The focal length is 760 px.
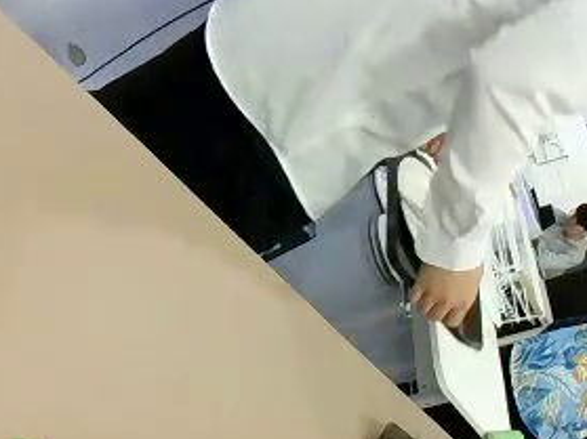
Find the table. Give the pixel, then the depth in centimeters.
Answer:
(49, 362), 47.6 centimeters

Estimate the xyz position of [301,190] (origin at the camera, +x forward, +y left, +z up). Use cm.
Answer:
(95.7, -1.1, 3.7)

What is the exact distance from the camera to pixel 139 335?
576mm

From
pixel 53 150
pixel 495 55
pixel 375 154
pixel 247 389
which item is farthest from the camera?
pixel 375 154

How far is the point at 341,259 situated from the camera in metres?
3.517

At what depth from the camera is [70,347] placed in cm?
49.9

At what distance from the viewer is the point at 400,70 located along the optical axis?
862mm

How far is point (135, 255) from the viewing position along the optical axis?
1.972 ft

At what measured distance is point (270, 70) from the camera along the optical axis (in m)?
0.901

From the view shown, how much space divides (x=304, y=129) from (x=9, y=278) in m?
0.504

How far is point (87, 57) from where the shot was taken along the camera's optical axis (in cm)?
207.8

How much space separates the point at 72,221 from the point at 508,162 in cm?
47.4

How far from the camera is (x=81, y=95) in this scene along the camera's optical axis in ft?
1.962

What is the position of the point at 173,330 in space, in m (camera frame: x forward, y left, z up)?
(0.618, 0.098, -0.092)

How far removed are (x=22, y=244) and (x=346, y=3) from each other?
514 millimetres

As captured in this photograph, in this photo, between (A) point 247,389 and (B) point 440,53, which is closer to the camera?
(A) point 247,389

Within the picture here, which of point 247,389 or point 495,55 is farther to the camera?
point 495,55

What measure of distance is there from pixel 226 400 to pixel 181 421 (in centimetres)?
7.2
